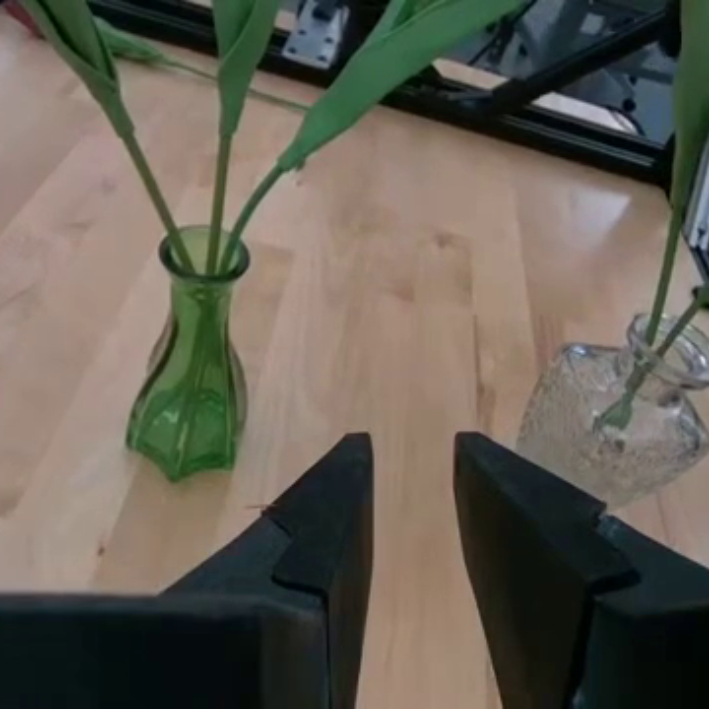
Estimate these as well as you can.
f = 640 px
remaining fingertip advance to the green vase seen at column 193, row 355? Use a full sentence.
Depth-wise, along the approach, the green vase seen at column 193, row 355 lies in front of the fingers by 18.1 centimeters.
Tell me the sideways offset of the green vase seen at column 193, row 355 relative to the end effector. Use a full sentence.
Centering the tool tip on the green vase seen at column 193, row 355 calls for a sideways translation of 8.5 centimeters to the left.
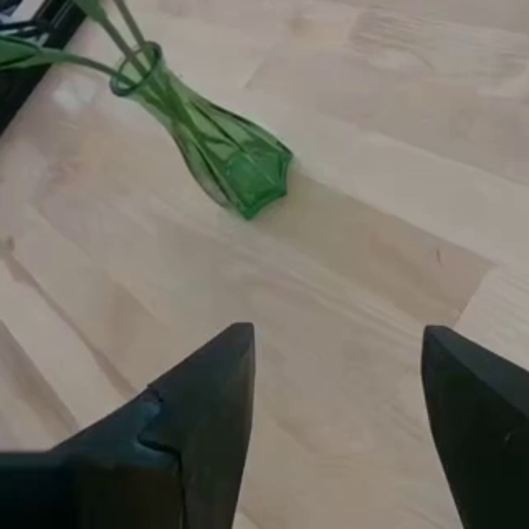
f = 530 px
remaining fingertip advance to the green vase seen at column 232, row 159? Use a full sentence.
Depth-wise, along the approach, the green vase seen at column 232, row 159 lies in front of the fingers by 24.8 centimeters.
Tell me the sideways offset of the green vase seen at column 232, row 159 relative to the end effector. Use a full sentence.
Centering the tool tip on the green vase seen at column 232, row 159 calls for a sideways translation of 4.9 centimeters to the left.
